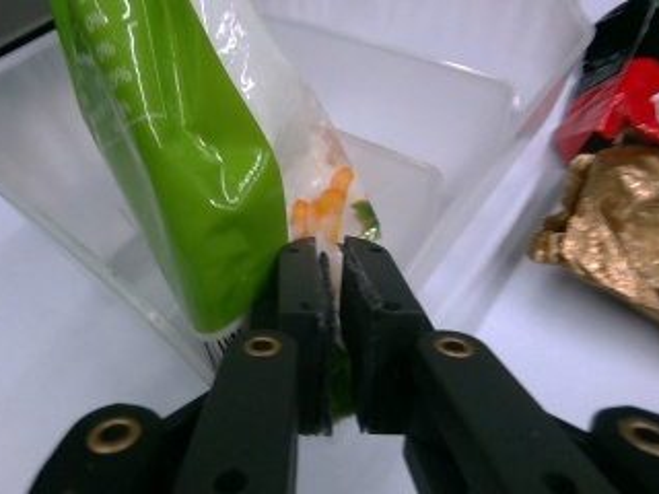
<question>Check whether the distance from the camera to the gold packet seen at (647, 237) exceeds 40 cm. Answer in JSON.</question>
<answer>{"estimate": false}</answer>
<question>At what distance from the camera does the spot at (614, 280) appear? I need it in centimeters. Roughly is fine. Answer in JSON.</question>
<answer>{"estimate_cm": 16}</answer>
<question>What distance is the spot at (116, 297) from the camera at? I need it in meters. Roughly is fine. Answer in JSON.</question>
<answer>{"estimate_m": 0.19}</answer>
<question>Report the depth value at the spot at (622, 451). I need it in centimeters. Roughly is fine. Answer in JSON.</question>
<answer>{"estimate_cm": 6}</answer>
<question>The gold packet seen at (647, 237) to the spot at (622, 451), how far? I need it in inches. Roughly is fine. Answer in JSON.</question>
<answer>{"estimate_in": 5}</answer>
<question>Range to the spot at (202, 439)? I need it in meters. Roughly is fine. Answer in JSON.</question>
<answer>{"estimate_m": 0.05}</answer>
